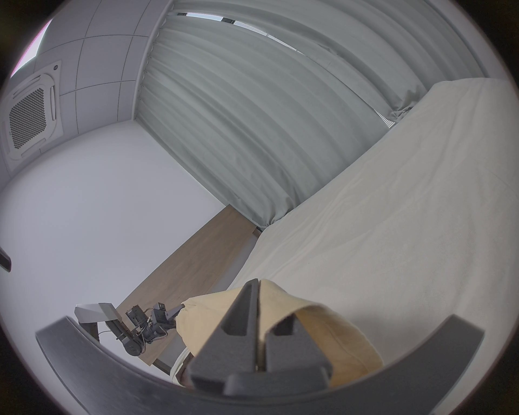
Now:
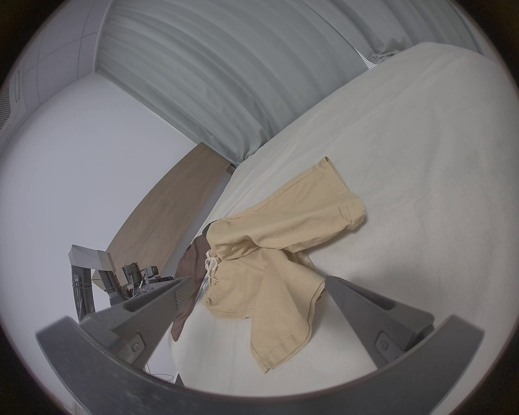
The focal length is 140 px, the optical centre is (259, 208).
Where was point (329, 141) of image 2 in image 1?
[362, 236]
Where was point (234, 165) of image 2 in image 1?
[260, 229]
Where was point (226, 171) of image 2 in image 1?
[253, 234]
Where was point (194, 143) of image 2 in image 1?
[222, 205]
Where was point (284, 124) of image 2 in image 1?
[310, 191]
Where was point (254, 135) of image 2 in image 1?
[280, 202]
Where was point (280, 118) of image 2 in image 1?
[305, 186]
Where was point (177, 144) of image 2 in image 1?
[206, 204]
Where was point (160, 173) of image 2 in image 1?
[188, 232]
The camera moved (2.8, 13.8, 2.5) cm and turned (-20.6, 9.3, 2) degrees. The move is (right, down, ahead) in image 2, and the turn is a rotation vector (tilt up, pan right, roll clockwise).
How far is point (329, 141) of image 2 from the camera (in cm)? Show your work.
Match in image 1: (362, 236)
Lens distortion: too large to triangulate
Depth ≈ 36.6 cm
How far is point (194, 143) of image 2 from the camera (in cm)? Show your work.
Match in image 1: (222, 205)
Lens distortion: too large to triangulate
Depth ≈ 133.4 cm
